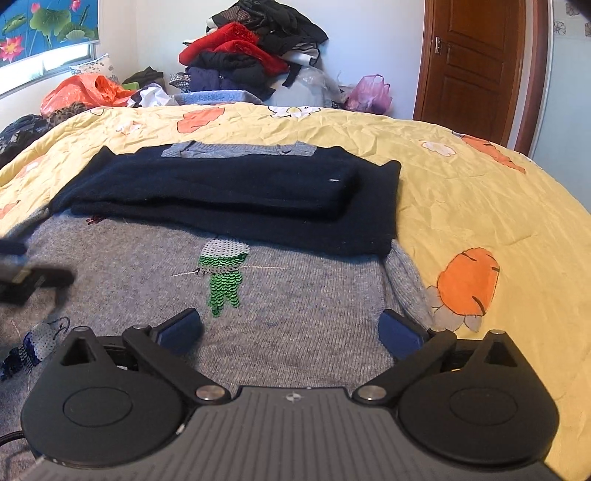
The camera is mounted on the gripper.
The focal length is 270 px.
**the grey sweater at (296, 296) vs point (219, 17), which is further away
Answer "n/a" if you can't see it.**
point (219, 17)

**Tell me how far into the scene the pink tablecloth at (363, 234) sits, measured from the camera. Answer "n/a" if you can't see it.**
n/a

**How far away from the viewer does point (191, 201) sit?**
about 21.8 cm

